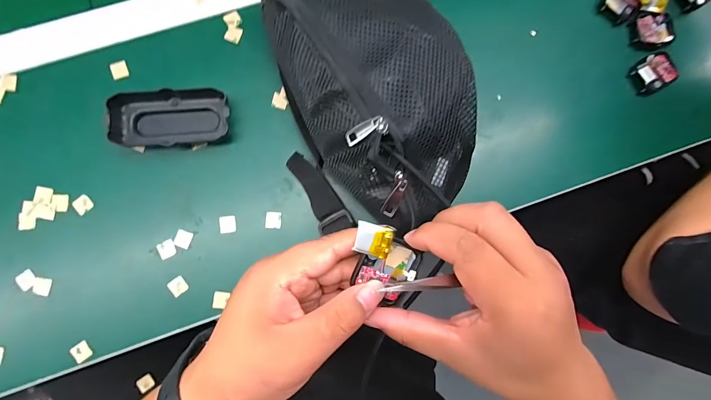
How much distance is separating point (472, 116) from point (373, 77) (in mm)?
94

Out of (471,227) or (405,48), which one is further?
(405,48)

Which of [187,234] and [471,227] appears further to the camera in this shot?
[187,234]

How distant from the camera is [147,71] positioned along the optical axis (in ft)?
1.130

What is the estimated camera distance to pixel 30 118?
13.08 inches

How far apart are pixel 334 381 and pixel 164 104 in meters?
0.318

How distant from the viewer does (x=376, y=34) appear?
273 millimetres

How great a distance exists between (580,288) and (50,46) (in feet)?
2.597

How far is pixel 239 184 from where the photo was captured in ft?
1.122

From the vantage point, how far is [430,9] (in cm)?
28.1

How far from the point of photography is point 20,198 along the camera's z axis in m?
0.325

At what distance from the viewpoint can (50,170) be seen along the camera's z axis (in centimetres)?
32.9

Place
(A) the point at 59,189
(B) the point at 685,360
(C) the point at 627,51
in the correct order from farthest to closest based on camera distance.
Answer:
(B) the point at 685,360 → (C) the point at 627,51 → (A) the point at 59,189

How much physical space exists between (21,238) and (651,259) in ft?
2.148

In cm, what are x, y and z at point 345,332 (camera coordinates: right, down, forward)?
(-0.5, 7.4, 18.5)

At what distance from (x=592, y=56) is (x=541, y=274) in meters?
0.340

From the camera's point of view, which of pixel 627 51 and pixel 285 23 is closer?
pixel 285 23

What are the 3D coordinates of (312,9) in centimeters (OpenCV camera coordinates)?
(-3.7, -16.0, 28.0)

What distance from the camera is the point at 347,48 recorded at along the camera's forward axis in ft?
0.895

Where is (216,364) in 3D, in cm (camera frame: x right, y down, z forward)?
(-7.9, 9.4, 18.9)

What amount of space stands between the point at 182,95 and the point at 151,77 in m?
0.044

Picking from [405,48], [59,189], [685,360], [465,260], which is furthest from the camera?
[685,360]

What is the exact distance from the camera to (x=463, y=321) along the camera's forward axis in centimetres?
19.2
